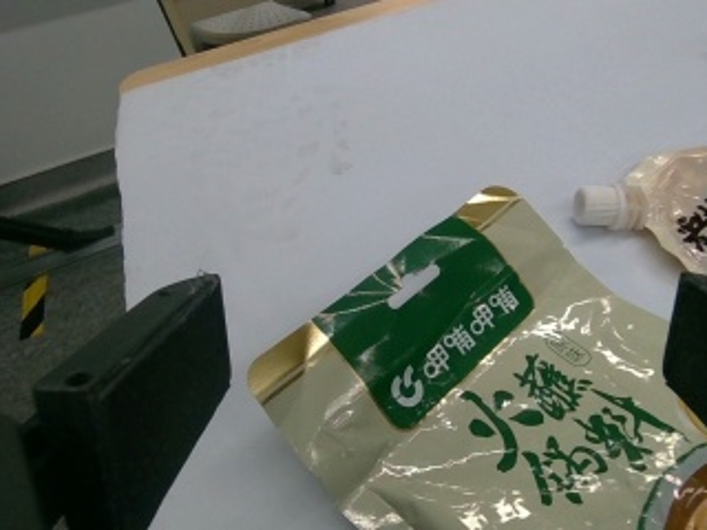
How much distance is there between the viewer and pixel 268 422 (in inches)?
6.93

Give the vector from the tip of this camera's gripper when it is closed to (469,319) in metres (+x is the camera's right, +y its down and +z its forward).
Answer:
(0.024, 0.012, 0.061)

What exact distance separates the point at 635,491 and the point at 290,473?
0.109m

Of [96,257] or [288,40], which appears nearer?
[288,40]

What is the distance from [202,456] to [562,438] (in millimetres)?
123

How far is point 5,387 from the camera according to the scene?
100.4 cm

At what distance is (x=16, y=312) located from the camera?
113.8 cm

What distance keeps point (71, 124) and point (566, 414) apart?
4.761 feet

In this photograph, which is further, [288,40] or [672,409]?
[288,40]

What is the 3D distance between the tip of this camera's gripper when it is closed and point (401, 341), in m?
0.055

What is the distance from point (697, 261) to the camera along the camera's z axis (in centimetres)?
18.3

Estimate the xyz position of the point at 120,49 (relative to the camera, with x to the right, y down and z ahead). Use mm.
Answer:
(-577, -537, 1239)

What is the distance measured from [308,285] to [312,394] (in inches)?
2.81

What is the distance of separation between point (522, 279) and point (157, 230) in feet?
0.613

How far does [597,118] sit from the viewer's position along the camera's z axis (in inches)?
10.35

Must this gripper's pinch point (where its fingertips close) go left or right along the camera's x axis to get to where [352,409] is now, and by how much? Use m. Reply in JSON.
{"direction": "left", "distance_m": 0.019}

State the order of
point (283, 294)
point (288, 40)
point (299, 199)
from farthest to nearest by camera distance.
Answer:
point (288, 40) → point (299, 199) → point (283, 294)

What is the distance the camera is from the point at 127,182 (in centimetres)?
29.6

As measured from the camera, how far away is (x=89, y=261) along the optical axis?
1.207 metres

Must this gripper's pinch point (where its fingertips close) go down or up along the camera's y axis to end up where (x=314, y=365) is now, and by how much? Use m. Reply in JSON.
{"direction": "down", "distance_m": 0.025}

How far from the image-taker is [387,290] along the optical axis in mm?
169

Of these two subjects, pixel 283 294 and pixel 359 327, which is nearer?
pixel 359 327

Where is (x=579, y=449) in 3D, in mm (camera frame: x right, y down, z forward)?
(73, 59, 148)

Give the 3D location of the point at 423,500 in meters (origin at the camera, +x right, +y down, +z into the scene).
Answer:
(0.022, 0.073, 0.148)

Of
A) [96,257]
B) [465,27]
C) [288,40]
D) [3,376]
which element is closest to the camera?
[465,27]

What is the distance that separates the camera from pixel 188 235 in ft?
0.834

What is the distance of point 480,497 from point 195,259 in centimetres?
16.8
